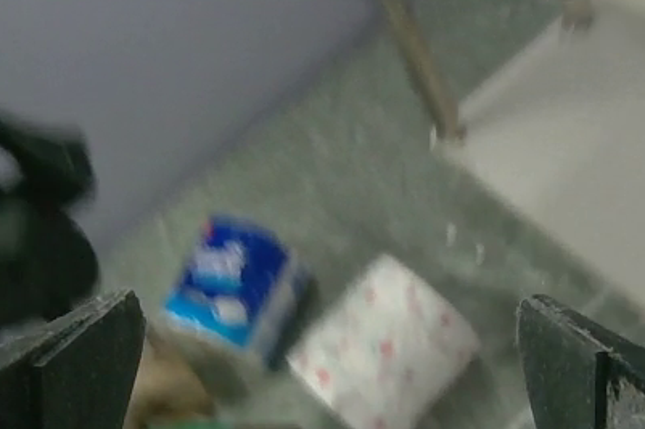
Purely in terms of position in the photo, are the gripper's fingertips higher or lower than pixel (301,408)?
higher
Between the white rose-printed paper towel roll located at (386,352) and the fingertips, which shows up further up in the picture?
the fingertips
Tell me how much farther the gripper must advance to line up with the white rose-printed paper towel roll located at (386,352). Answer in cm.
14.6
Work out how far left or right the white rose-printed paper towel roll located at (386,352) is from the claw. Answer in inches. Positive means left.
-1.0
